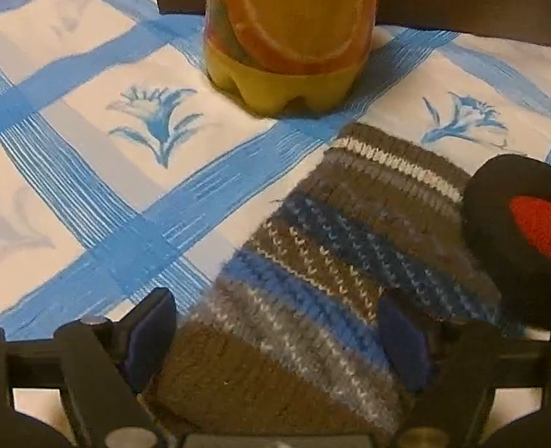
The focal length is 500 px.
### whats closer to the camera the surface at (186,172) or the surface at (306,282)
the surface at (306,282)

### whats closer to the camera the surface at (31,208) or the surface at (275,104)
the surface at (31,208)

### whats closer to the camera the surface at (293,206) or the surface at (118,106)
the surface at (293,206)

